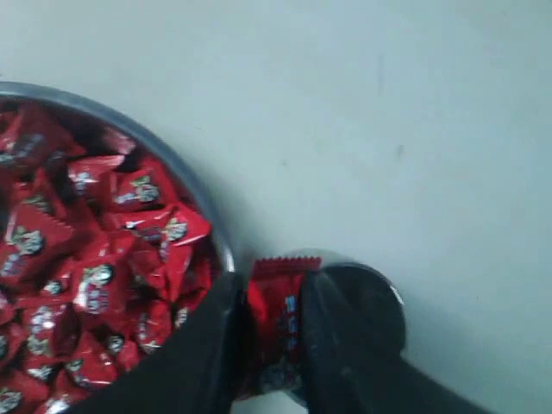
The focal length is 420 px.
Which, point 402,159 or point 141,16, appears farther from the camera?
point 402,159

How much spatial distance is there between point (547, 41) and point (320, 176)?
0.718ft

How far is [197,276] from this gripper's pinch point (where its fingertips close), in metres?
0.121

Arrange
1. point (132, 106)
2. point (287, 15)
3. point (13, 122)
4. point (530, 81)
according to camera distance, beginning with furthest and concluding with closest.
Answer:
point (530, 81) > point (287, 15) > point (132, 106) > point (13, 122)

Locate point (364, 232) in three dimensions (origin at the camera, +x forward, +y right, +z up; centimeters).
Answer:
(28.1, 5.9, -2.9)

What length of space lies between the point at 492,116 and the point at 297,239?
173mm

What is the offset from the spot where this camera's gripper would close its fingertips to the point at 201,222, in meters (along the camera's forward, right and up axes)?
(0.103, -0.038, 0.014)

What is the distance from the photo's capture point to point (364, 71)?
0.960 feet

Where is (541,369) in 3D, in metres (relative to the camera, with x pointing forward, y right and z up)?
(0.303, 0.188, -0.128)

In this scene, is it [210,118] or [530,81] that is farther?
[530,81]

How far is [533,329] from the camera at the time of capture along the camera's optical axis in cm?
30.4

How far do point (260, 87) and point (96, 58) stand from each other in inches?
3.90

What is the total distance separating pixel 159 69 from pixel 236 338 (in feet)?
0.703

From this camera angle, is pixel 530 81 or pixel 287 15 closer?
pixel 287 15

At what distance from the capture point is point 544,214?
316 mm

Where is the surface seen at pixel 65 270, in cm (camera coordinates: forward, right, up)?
(22.4, -11.0, -4.3)

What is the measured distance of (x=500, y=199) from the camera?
1.009 ft

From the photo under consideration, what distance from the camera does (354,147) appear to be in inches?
11.20

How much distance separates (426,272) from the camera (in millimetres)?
289

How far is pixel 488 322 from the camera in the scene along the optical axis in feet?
0.972

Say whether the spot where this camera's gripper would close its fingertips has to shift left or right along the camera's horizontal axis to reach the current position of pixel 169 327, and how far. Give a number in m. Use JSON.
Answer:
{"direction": "left", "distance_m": 0.056}

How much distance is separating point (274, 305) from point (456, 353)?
0.242m

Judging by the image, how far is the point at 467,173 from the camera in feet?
0.995

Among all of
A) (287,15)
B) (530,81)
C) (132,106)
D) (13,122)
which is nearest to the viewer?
(13,122)

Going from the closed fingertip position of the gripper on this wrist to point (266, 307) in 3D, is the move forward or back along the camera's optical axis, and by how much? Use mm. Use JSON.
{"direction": "back", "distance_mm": 25}

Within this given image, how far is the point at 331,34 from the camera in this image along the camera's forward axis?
0.290 m

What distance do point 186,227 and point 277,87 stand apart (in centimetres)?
11.1
